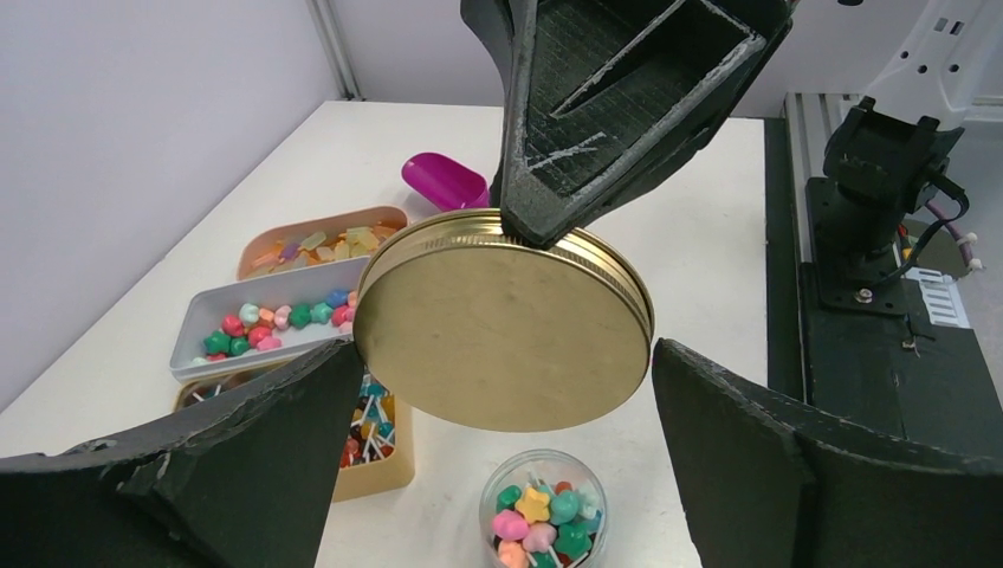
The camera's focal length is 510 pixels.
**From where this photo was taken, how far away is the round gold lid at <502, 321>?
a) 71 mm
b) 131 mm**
b

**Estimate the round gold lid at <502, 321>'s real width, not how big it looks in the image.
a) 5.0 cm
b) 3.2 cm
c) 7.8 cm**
c

